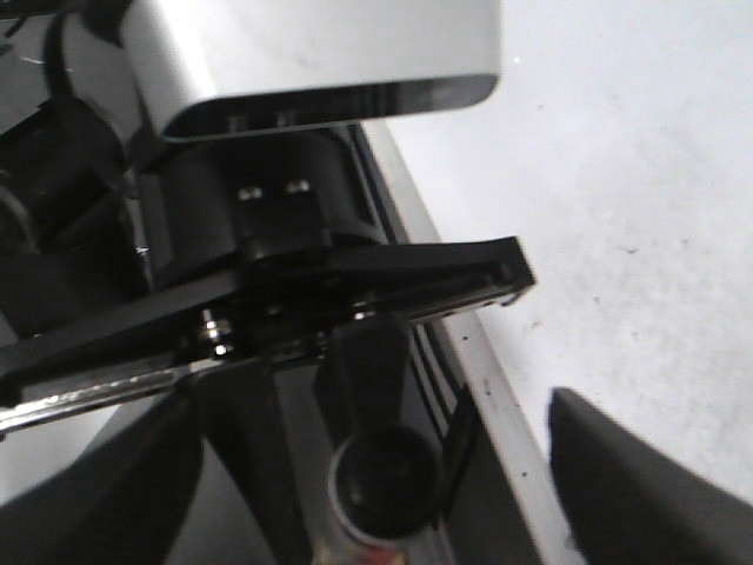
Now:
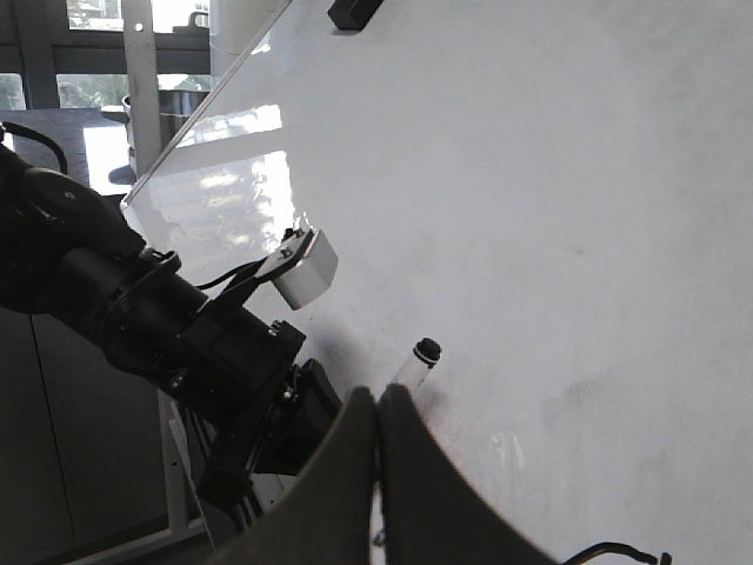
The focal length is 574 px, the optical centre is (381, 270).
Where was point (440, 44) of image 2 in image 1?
out of view
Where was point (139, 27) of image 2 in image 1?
out of view
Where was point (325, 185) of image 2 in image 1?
out of view
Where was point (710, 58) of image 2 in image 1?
out of view
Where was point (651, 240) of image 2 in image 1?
out of view
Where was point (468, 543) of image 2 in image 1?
on the gripper
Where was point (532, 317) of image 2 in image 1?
out of view
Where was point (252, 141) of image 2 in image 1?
out of view
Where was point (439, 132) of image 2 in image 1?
out of view
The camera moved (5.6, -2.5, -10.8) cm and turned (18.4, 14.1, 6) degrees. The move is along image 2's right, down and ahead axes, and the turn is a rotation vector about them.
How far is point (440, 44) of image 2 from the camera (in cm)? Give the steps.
Match in image 1: out of view, so can't triangulate
Estimated depth ≈ 52.9 cm
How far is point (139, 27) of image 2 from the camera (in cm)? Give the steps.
Match in image 1: out of view, so can't triangulate
Estimated depth ≈ 75.9 cm
